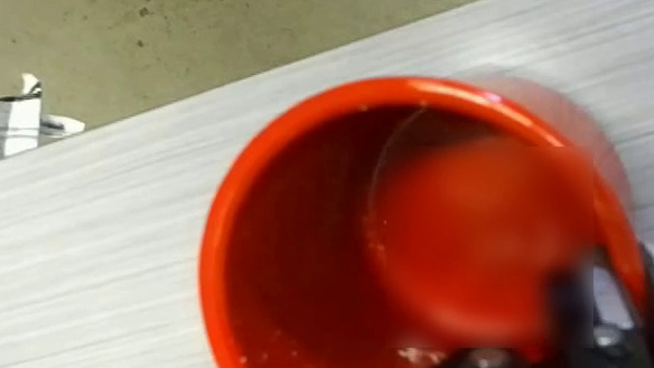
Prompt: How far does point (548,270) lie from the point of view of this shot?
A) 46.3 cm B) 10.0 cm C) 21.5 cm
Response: C

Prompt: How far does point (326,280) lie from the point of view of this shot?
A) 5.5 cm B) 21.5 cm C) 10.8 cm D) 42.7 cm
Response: B

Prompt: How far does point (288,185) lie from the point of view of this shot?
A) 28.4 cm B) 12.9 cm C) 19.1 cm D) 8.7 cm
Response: C

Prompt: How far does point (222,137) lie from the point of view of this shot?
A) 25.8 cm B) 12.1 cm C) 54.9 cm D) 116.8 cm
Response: A

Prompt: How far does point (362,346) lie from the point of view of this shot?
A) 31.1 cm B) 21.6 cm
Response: B

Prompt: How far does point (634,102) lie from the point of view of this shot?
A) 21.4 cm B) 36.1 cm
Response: A

